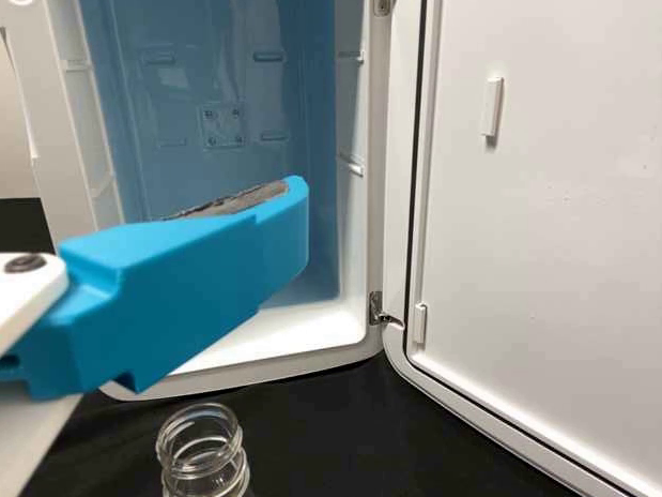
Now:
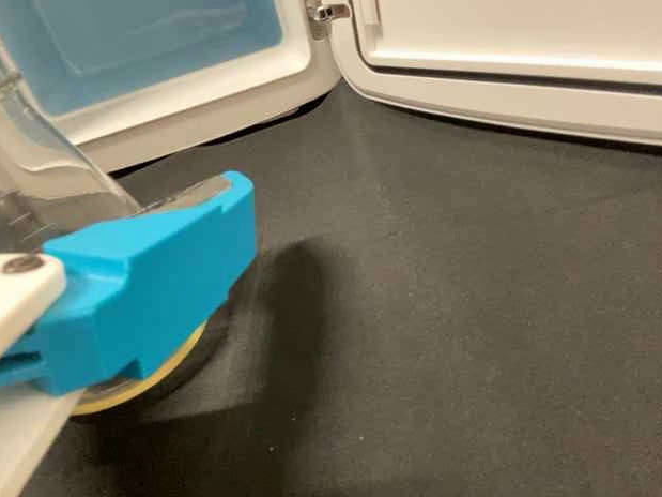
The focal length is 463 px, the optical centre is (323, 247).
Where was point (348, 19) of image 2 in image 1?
[400, 329]
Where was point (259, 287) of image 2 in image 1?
out of view
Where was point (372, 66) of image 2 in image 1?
[413, 365]
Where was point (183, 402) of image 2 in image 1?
out of view
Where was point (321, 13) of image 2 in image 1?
[381, 317]
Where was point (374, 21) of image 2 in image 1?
[421, 341]
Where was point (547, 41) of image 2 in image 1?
[547, 422]
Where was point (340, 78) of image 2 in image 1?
[382, 351]
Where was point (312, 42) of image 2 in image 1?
[368, 325]
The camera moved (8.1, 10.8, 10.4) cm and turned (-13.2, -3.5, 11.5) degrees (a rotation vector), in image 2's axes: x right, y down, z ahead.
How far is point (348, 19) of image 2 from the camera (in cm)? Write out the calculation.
Match in image 1: (400, 329)
Lens distortion: small
Corrected for the turn = (400, 329) rotated by (13.2, 3.5, -11.5) degrees = (433, 203)
Disparity in y = 203 − 19 = 184 px
Pixels from centre = 203 − 247 = -44 px
Depth = (focal length × move down − pixels from centre × move ahead) / disparity = (463 × 10.8 − (-44) × 10.4) / 184 = (5000.4 − (-457.6)) / 184 = 5458 / 184 = 29.7 cm
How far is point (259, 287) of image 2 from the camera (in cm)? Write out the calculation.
Match in image 1: out of view, so can't triangulate
Depth ≈ 20.3 cm
